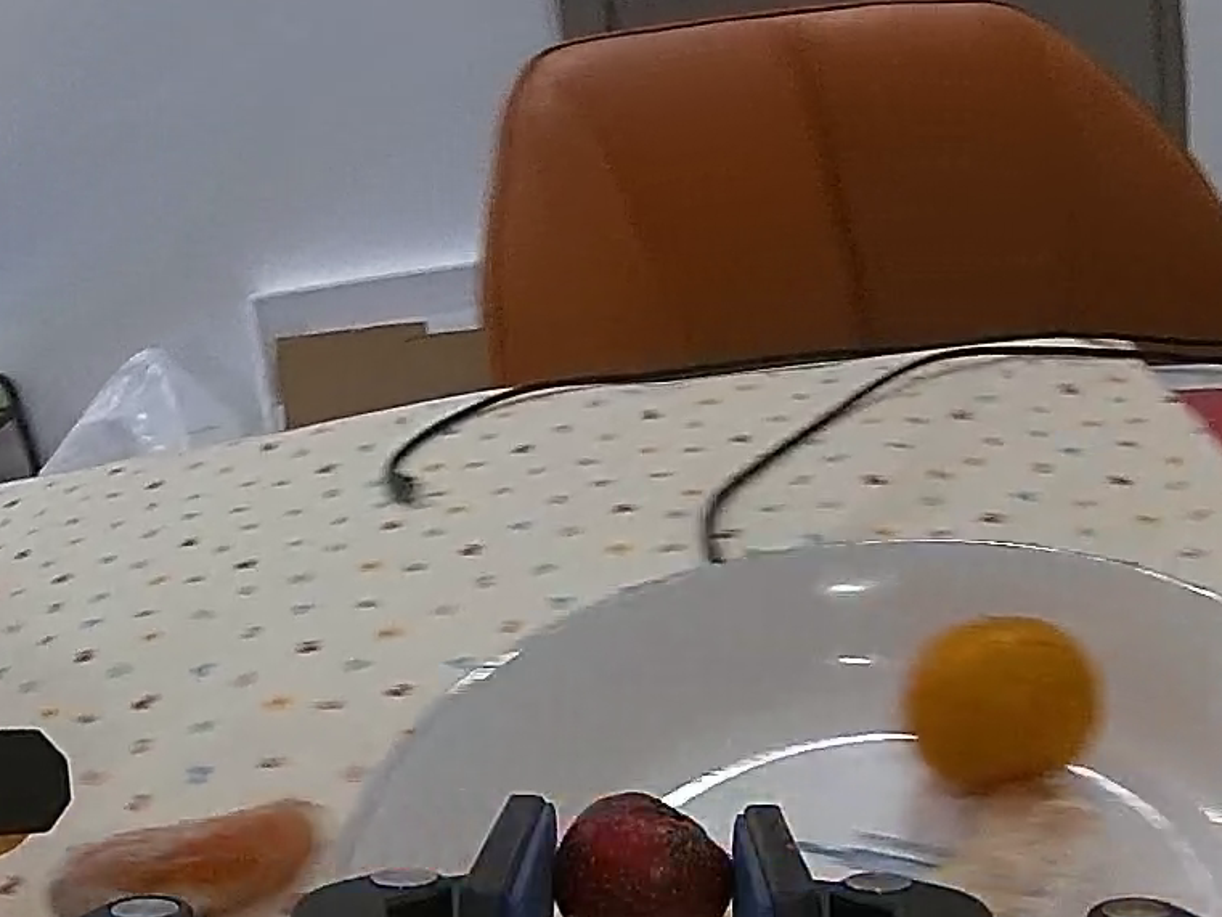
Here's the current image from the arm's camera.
(1) To check whether a tray fits between them, you run a ruler from the red fruit at (639, 874) toward the large orange at (997, 694). Which way in the picture does it point, right or left?
Solution: Right.
(2) Sliding the large orange at (997, 694) straight sideways out of the frame, which way is the longer trip, right or left?
Solution: Left.
